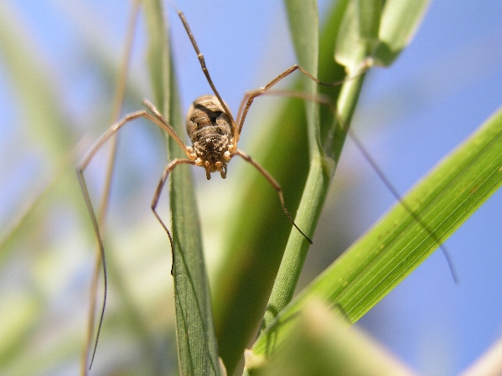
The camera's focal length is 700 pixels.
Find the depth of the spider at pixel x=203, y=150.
Approximately 50 millimeters.
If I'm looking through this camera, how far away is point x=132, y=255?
54 millimeters.
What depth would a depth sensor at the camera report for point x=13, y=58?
53 millimeters.
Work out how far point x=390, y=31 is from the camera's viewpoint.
40 millimeters or so.
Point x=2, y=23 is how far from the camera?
The camera is 52 millimeters from point x=2, y=23.
